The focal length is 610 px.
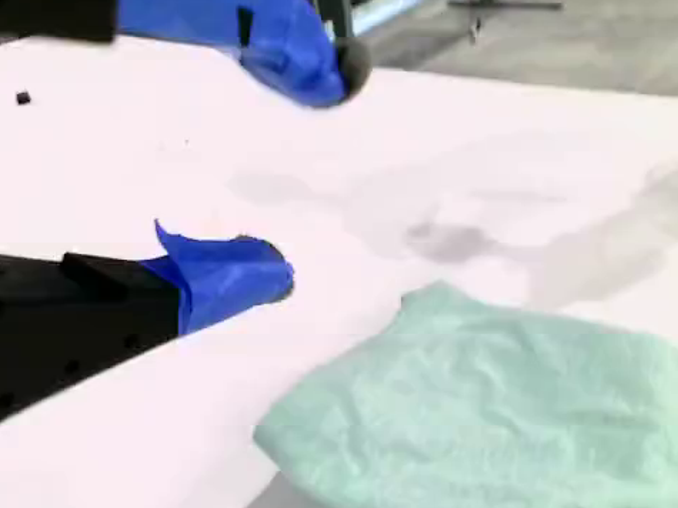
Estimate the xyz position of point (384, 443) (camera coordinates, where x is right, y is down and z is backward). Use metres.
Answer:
(0.015, 0.070, -0.204)

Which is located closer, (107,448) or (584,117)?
(107,448)

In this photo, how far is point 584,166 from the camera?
1.160ft

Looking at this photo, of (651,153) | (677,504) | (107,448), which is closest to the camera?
(677,504)

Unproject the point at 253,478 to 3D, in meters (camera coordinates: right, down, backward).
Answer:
(-0.032, 0.094, -0.231)

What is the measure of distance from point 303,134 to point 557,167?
0.631 feet

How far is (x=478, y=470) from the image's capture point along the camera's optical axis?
7.55 inches

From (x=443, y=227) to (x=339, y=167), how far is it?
108 millimetres

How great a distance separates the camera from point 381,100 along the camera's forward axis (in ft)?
1.596

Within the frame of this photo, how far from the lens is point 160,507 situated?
9.06 inches

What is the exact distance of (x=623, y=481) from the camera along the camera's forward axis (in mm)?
180

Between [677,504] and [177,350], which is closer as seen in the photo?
[677,504]

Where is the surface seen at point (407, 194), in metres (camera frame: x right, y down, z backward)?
(0.041, -0.039, -0.369)

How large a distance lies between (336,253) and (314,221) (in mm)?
39

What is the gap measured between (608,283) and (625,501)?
0.124m

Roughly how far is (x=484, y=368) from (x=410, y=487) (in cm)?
5.8

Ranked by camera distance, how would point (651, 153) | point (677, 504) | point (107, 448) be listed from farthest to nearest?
point (651, 153) > point (107, 448) > point (677, 504)

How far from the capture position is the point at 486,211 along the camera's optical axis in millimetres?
337

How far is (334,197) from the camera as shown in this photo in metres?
0.383

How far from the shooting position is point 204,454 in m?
0.244

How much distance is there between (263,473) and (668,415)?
0.143m

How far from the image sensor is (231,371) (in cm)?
27.8

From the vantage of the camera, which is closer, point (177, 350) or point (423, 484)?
point (423, 484)
